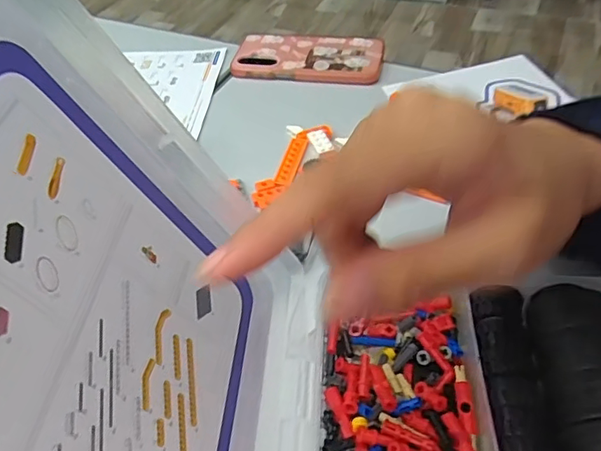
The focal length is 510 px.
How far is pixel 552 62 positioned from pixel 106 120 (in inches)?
77.15

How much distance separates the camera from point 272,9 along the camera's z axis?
2010 mm

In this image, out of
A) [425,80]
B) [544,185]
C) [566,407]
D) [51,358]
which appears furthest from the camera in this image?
[425,80]

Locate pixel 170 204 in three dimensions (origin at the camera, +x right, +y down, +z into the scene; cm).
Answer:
(-5.6, -0.9, 21.6)

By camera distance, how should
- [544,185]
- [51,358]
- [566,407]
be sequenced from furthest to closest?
[566,407] → [544,185] → [51,358]

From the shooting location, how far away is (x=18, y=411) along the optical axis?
134mm

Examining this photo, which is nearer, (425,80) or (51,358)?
(51,358)

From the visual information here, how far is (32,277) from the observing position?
14.7 cm

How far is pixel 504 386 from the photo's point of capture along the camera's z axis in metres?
0.256

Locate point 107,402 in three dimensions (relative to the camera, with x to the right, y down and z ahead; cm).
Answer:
(-6.1, 5.6, 16.1)

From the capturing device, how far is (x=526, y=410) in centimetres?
24.9

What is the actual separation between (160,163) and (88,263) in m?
0.066

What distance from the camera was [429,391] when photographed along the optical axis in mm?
263

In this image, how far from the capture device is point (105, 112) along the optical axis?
196 millimetres

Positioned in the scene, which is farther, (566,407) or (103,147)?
(566,407)

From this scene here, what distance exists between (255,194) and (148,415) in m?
0.282

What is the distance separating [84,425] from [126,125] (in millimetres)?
115

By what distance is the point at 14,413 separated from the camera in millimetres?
133

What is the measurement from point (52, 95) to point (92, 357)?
91 millimetres

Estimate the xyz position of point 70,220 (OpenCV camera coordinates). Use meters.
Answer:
(-0.077, -0.002, 0.165)

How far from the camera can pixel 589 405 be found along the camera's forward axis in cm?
23.7

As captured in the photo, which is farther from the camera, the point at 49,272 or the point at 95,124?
the point at 95,124

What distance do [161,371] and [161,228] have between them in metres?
0.057
